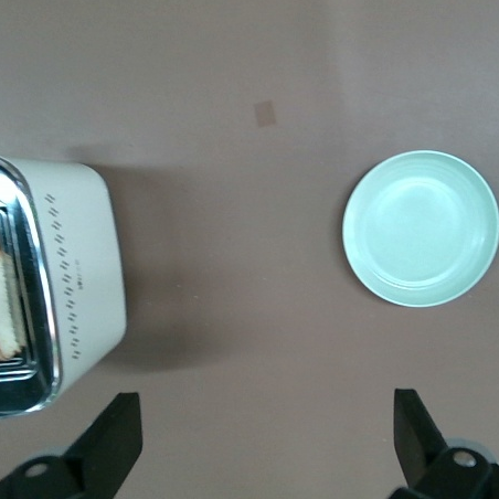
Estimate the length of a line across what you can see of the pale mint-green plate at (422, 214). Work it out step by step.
Physical size ≈ 20.0 cm
Opposite edges: (421, 150), (421, 306)
Size in pixels = 306 - 150 = 156 px
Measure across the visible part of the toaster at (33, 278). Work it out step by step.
Physical size ≈ 23.8 cm
Opposite edges: (33, 160), (33, 410)
Size in pixels = 410 - 160 = 250 px
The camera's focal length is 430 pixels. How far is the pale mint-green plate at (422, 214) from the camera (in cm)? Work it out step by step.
Distance from the camera = focal length · physical size / size in pixels = 430 · 20.0 / 156 = 55.1 cm
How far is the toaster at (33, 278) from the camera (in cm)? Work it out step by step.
Distance from the camera = focal length · physical size / size in pixels = 430 · 23.8 / 250 = 40.9 cm
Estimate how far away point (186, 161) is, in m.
0.550
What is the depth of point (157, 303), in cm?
57.2
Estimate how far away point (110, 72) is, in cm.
53.6
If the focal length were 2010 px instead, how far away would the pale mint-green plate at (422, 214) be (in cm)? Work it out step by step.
Distance from the camera = focal length · physical size / size in pixels = 2010 · 20.0 / 156 = 257.7 cm
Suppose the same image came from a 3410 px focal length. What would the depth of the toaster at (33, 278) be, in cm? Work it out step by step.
Distance from the camera = focal length · physical size / size in pixels = 3410 · 23.8 / 250 = 324.6 cm
